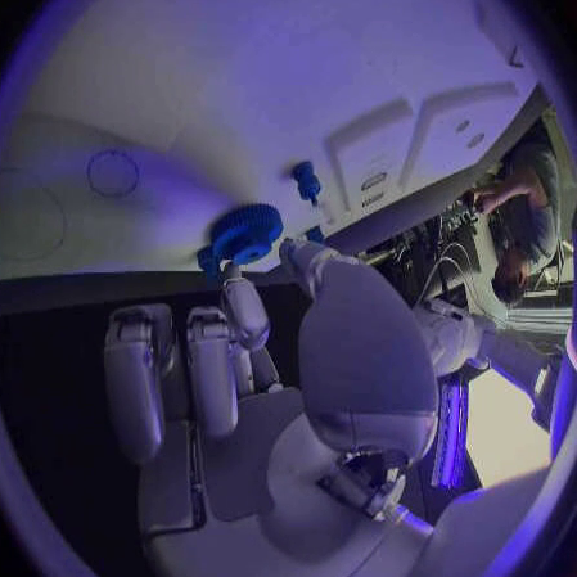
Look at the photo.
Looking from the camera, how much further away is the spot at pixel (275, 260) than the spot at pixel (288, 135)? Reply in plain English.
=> Subtracting the depth of the spot at pixel (288, 135) from that of the spot at pixel (275, 260) gives 19.4 cm.
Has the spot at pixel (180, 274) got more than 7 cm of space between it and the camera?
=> Yes
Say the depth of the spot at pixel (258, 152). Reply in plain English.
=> The spot at pixel (258, 152) appears at a camera distance of 7.7 cm.
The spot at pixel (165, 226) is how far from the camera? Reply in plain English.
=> The photo places the spot at pixel (165, 226) at a depth of 9.1 cm.
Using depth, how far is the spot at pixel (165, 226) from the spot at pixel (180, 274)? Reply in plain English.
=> Taking depth into account, the spot at pixel (165, 226) and the spot at pixel (180, 274) are 10.1 cm apart.
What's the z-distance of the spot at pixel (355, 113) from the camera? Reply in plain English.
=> The depth of the spot at pixel (355, 113) is 6.8 cm.
